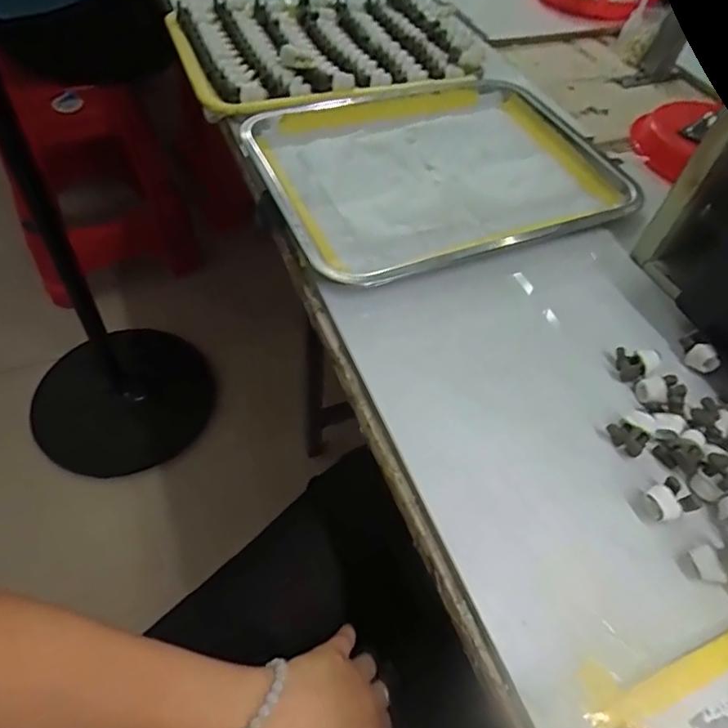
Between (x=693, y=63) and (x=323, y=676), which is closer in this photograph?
(x=323, y=676)

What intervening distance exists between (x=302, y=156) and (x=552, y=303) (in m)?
0.290

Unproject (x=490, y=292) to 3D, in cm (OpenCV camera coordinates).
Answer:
(10.4, -5.8, 43.8)

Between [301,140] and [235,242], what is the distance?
3.864ft

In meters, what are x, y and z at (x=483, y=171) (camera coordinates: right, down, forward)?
(0.121, -0.196, 0.543)

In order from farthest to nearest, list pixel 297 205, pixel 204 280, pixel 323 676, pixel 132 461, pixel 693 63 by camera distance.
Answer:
pixel 204 280 → pixel 132 461 → pixel 693 63 → pixel 297 205 → pixel 323 676

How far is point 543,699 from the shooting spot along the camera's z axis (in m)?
0.277

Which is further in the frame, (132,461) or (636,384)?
(132,461)

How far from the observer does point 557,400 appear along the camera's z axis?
0.397 metres

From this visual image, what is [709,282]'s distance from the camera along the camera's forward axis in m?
0.410

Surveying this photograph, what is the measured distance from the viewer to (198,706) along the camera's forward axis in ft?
0.984

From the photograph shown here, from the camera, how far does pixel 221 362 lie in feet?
4.102

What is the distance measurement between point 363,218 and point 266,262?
1345 mm

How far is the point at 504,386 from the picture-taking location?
1.316 feet

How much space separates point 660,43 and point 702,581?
2.352ft

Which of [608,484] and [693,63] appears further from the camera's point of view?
[693,63]

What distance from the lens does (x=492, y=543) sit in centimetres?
33.2

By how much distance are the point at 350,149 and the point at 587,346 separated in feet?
1.001

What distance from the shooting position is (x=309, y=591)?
0.486 metres

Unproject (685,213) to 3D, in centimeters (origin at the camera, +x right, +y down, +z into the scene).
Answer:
(26.2, -12.3, 43.7)

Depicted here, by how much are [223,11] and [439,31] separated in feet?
0.904

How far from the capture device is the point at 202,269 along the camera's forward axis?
5.648ft

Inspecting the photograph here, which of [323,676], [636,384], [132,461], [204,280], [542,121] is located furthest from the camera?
[204,280]
